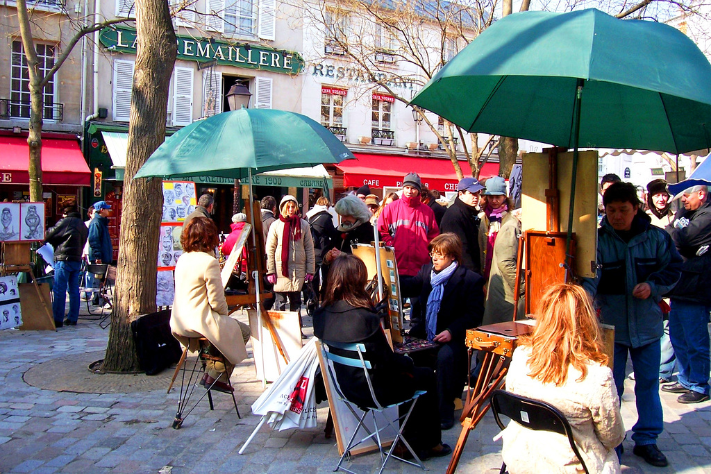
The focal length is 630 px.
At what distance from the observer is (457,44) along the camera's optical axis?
19.5m

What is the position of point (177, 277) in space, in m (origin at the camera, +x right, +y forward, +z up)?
(-1.31, 4.65, -0.30)

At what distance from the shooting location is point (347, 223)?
6.40m

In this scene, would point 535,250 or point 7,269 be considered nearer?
point 535,250

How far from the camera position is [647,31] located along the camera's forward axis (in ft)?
9.89

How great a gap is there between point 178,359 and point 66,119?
1285 cm

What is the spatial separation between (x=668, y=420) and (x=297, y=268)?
414cm

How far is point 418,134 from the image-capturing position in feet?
71.3

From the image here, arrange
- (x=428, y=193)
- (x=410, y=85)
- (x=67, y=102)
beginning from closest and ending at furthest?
(x=428, y=193), (x=67, y=102), (x=410, y=85)

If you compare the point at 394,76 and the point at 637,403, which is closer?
the point at 637,403

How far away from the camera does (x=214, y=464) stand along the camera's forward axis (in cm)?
400

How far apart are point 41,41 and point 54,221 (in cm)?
470

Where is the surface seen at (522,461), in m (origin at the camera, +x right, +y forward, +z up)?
(0.74, 2.78, -0.99)

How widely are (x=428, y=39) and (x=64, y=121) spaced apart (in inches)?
435

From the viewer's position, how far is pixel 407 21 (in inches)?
584

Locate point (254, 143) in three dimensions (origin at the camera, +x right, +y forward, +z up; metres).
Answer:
(-0.72, 4.52, 0.67)

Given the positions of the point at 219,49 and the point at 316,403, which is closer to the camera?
the point at 316,403

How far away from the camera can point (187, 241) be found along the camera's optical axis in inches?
183

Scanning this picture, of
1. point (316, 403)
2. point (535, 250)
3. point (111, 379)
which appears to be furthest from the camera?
point (111, 379)

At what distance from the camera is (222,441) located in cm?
440

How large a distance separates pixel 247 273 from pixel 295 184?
41.1 ft

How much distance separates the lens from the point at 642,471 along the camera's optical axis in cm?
385

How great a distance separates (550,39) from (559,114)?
4.33ft
